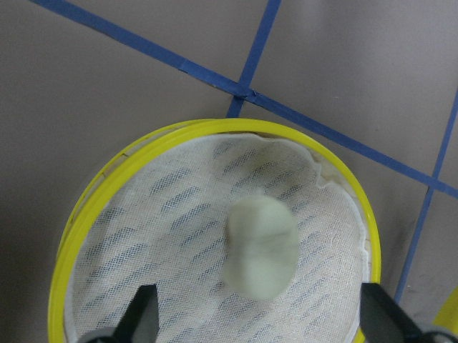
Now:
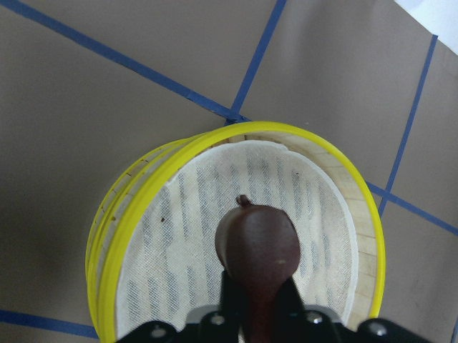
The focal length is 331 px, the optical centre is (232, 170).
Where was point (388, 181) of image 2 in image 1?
[436, 166]
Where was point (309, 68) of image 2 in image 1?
[336, 26]
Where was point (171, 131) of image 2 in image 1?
[162, 114]
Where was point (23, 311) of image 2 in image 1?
out of view
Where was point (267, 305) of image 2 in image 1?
moved
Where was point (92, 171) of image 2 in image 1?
[59, 171]
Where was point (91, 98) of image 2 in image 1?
[51, 75]
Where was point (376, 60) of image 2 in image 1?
[418, 14]
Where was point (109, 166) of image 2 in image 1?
[81, 164]
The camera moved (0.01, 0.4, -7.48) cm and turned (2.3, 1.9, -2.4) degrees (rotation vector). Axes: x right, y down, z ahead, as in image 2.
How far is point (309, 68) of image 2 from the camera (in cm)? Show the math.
In image 1: (336, 26)
Lens distortion: small
Without the rotation = (336, 26) rotated by (-2.3, -1.9, 2.4) degrees = (328, 47)
Shift in y = 47 - 68 = -21 px
Pixels from centre = 47 - 170 = -123 px
Depth = (focal length * move down - pixels from centre * move ahead) / shift = (331 * 0.4 - (-123) * (-7.48)) / (-21) = (132.4 - 920.04) / (-21) = -787.64 / (-21) = 37.5 cm
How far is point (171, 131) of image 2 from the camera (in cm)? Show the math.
In image 1: (162, 114)
Lens distortion: small
Without the rotation = (162, 114) rotated by (-2.3, -1.9, 2.4) degrees = (153, 124)
Shift in x = 153 - 171 = -18 px
Pixels from centre = 153 - 232 = -79 px
Depth = (focal length * move right - pixels from centre * move ahead) / shift = (331 * 0.01 - (-79) * (-7.48)) / (-18) = (3.31 - 590.92) / (-18) = -587.61 / (-18) = 32.6 cm
